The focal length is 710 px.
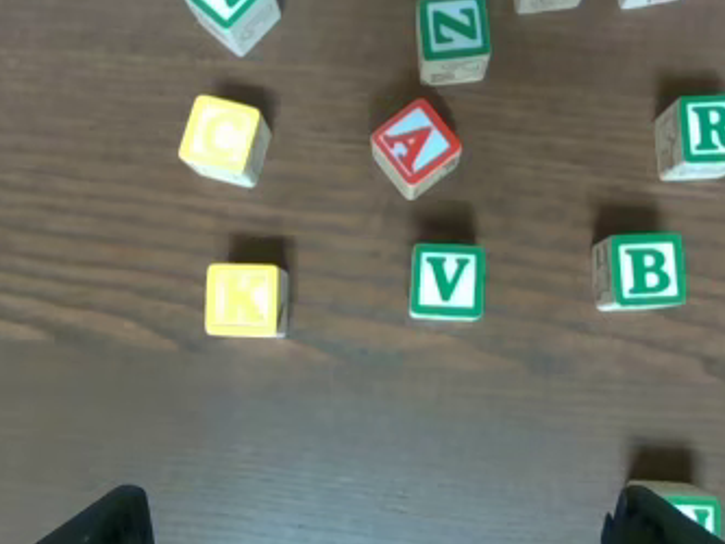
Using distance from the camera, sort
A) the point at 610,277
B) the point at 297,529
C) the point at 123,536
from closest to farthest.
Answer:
the point at 123,536 < the point at 610,277 < the point at 297,529

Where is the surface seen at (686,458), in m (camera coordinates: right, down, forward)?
(0.145, 0.083, 0.312)

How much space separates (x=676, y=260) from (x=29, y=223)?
0.968 feet

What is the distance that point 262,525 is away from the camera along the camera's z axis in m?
0.319

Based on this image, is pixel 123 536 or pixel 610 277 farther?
pixel 610 277

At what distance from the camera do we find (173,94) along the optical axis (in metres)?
0.344

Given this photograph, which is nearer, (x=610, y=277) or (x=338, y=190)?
(x=610, y=277)

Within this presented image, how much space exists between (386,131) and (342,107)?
1.68 inches

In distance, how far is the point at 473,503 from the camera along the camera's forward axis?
31.5 centimetres

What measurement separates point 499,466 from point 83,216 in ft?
0.744

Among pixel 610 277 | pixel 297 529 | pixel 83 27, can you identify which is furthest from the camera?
pixel 83 27

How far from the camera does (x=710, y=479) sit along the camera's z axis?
311 mm

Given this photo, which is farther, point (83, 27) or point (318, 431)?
point (83, 27)

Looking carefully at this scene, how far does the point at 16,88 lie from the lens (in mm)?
349

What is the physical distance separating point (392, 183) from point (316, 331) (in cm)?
7.8

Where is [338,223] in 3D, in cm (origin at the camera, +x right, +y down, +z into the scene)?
(-1.1, -2.3, 33.2)

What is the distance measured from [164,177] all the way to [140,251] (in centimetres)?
3.7

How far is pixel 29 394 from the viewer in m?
0.331

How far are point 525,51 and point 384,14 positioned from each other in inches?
2.77

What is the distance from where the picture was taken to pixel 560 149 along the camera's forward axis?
331 millimetres

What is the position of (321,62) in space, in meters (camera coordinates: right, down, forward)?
(-0.020, -0.101, 0.342)

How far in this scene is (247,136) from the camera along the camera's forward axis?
308 mm

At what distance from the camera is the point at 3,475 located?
328 millimetres
